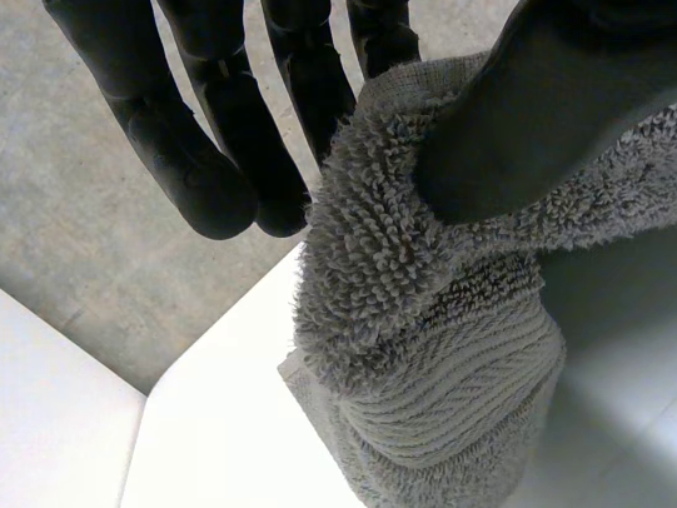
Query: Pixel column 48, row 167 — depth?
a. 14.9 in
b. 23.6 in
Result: b
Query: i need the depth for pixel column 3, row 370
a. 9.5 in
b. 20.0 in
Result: b
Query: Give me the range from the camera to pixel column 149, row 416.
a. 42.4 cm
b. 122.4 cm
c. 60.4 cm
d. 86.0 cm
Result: c
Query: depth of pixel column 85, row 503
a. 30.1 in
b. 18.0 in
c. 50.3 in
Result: b
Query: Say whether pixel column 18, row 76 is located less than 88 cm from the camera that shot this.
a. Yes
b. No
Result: a
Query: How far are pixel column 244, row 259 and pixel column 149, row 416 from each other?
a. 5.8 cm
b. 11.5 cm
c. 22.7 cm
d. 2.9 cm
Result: c
